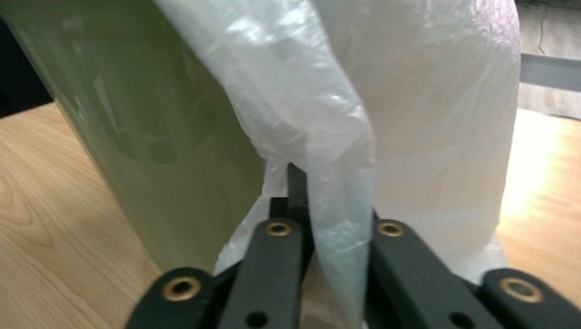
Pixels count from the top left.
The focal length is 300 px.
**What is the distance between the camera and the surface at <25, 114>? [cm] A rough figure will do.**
Around 43cm.

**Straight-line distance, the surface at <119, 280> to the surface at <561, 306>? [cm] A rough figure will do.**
Around 24cm.

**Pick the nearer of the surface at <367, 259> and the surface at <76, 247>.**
Going with the surface at <367, 259>.

